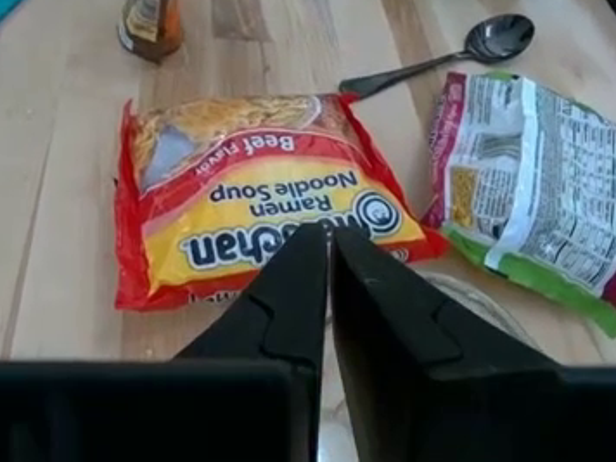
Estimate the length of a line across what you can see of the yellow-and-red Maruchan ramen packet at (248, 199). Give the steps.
True size ≈ 13.5 cm
Opposite edges: (117, 208), (400, 189)
Size in the image = √((400 - 117)² + (208 - 189)²) = 284 px
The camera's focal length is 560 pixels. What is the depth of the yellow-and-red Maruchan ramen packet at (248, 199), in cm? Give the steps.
Distance from the camera = focal length × true size / size in the image = 560 × 13.5 / 284 = 26.6 cm
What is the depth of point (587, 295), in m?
0.277
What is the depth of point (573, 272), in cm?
27.6
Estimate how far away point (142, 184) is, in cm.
26.2
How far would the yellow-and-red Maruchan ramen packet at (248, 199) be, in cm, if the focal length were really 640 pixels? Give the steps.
Distance from the camera = focal length × true size / size in the image = 640 × 13.5 / 284 = 30.4 cm
